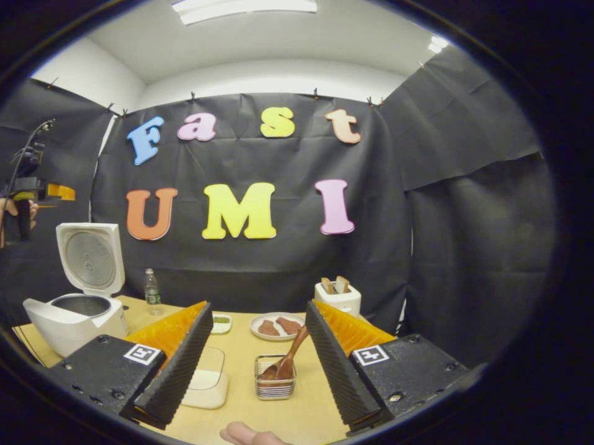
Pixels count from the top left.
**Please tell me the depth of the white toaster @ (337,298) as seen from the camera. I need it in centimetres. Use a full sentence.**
In this image, the depth of the white toaster @ (337,298) is roughly 55.2 centimetres.

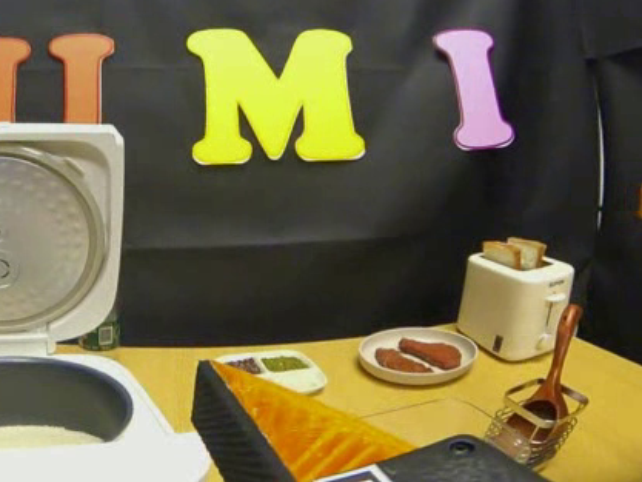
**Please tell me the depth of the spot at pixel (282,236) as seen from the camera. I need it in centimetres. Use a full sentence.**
In this image, the depth of the spot at pixel (282,236) is roughly 91.5 centimetres.

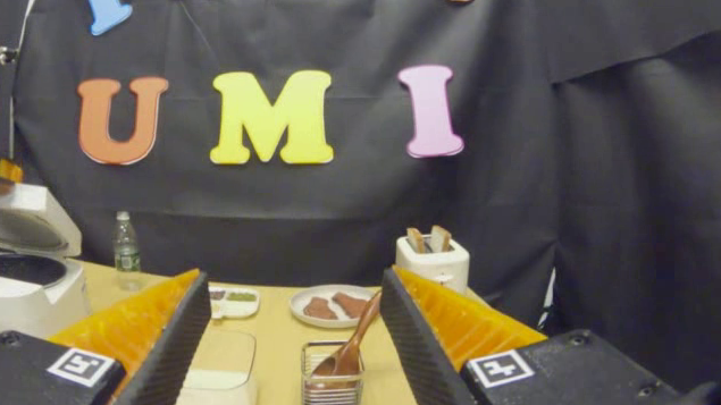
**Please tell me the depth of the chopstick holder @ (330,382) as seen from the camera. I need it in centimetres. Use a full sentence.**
In this image, the depth of the chopstick holder @ (330,382) is roughly 41.8 centimetres.

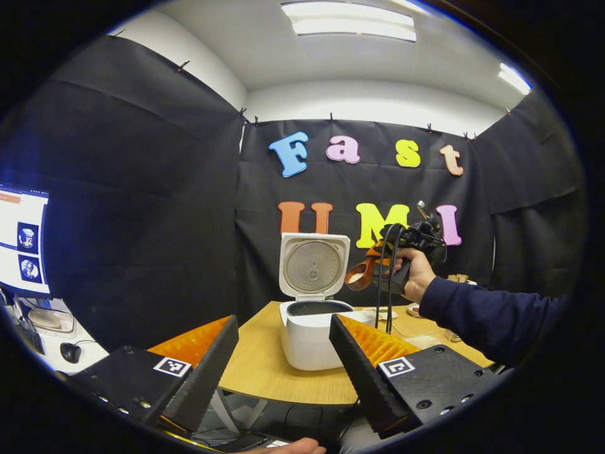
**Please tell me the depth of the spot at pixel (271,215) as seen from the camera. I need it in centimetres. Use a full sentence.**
In this image, the depth of the spot at pixel (271,215) is roughly 111.0 centimetres.

